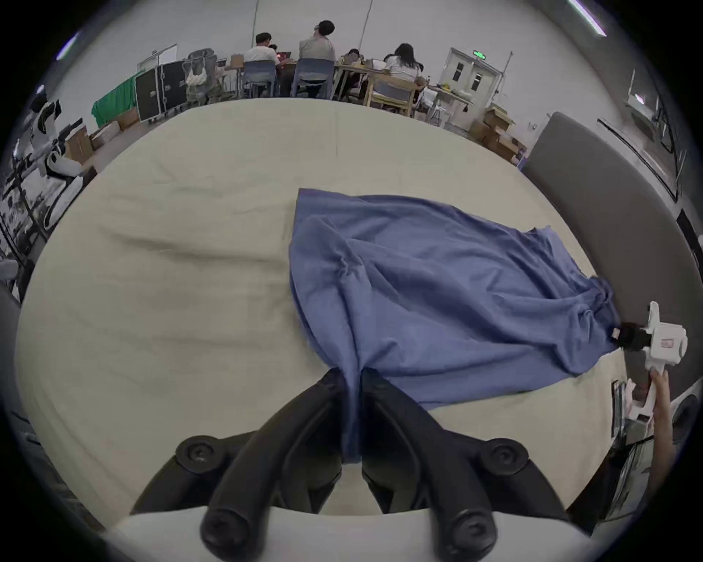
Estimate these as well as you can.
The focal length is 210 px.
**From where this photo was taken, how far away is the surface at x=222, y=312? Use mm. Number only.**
175

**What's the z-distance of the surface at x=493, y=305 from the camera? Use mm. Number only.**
201

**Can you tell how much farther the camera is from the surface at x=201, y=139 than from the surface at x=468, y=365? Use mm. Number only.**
221

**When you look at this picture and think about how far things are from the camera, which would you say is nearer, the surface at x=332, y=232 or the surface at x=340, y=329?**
surface at x=340, y=329

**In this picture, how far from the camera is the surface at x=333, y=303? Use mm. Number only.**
161

